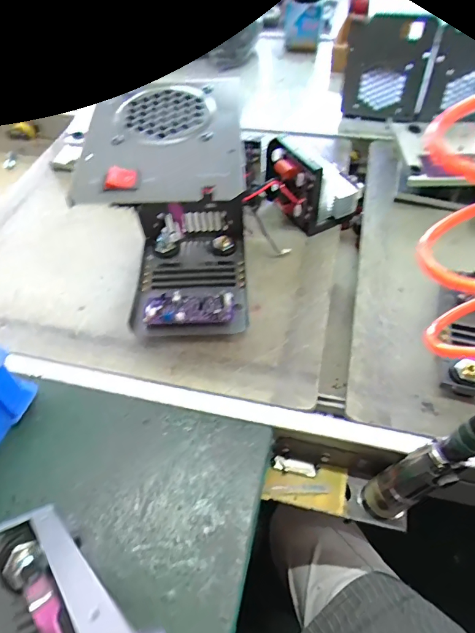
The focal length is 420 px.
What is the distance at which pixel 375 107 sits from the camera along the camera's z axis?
0.80m

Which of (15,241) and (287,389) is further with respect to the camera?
(15,241)

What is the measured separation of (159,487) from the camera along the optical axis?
417 mm

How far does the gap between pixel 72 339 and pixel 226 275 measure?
22.3 centimetres

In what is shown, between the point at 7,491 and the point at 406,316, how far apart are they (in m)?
0.51

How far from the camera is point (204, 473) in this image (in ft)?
1.39

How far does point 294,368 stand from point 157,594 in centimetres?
26.8

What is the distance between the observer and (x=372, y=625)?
471 millimetres

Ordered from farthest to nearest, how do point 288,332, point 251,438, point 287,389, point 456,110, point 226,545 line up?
1. point 288,332
2. point 287,389
3. point 251,438
4. point 226,545
5. point 456,110

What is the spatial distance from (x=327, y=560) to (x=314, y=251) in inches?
16.99

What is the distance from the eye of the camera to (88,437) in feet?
1.50

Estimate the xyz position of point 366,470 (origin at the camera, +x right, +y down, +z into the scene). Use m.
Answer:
(0.146, 0.176, 0.473)

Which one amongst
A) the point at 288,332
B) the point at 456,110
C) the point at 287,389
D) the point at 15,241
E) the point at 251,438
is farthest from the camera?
the point at 15,241

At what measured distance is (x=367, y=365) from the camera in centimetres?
48.6

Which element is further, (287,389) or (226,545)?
(287,389)

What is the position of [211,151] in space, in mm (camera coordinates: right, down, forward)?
(-23, -148, 373)

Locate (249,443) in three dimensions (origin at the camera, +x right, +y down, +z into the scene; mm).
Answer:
(13, 133, 436)

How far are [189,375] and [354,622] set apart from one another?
13.54 inches

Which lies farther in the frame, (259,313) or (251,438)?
(259,313)

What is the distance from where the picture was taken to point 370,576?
52.2 cm

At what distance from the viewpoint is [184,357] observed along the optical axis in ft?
1.70

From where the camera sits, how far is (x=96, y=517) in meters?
0.40

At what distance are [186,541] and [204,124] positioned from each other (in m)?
0.39
